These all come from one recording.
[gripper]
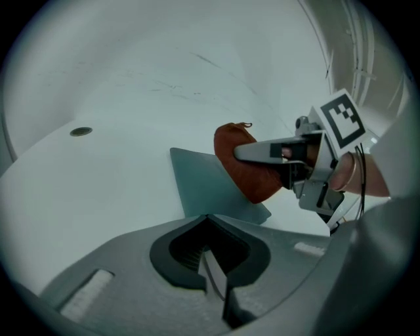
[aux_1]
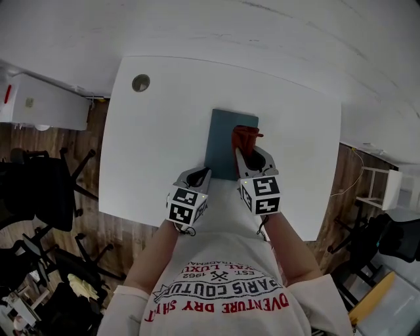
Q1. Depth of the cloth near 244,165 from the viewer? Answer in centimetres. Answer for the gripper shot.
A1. 15.5 cm

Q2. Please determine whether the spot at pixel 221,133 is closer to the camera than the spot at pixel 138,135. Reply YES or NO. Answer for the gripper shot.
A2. YES

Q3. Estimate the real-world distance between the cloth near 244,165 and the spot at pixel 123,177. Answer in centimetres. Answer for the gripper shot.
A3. 19.8 cm

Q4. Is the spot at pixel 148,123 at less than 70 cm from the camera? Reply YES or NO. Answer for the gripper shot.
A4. YES

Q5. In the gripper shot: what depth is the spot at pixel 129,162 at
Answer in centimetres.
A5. 16.0 cm

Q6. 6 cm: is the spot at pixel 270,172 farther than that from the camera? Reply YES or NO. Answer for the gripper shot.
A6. YES

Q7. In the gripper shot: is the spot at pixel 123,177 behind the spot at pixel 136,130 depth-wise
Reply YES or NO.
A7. NO

